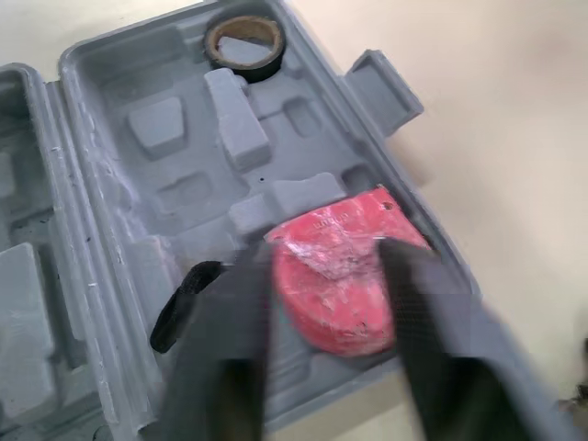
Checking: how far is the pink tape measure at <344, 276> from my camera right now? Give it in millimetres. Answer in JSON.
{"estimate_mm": 126}
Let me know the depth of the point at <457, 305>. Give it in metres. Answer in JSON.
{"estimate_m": 0.067}
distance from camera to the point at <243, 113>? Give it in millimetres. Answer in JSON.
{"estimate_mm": 166}
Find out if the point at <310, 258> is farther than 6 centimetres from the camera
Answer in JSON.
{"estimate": true}
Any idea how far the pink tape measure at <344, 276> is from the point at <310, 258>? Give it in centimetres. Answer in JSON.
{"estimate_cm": 1.3}
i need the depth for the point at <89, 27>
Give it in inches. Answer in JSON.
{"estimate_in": 8.2}
